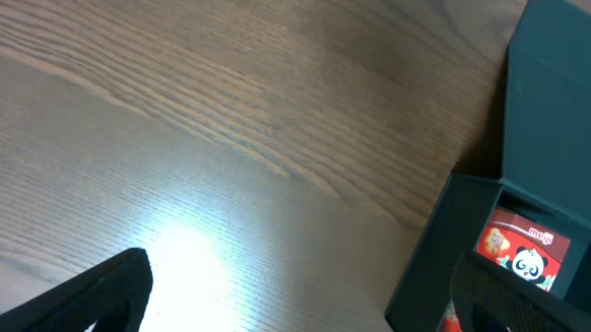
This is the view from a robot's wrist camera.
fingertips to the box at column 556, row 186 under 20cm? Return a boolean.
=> false
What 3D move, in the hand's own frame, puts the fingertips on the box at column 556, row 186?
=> 24.7cm to the right, 9.6cm down and 19.5cm forward
